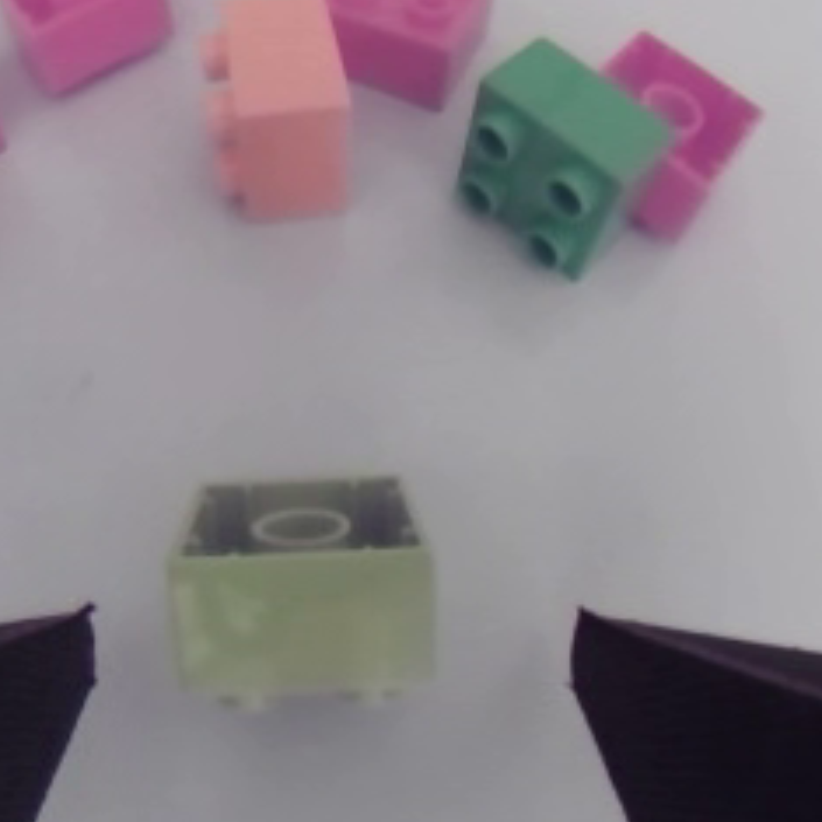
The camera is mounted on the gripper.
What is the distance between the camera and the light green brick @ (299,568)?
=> 9.0 centimetres
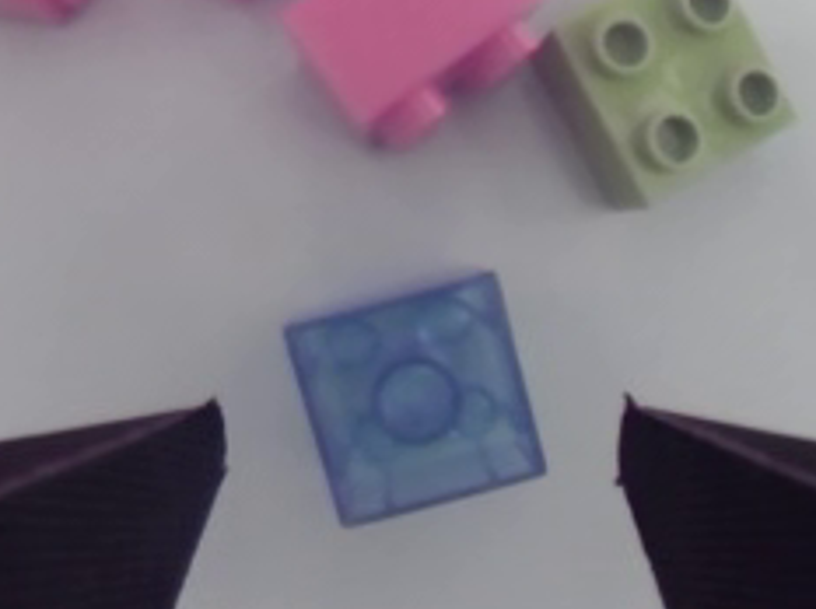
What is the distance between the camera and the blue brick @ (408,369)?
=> 11.3 centimetres
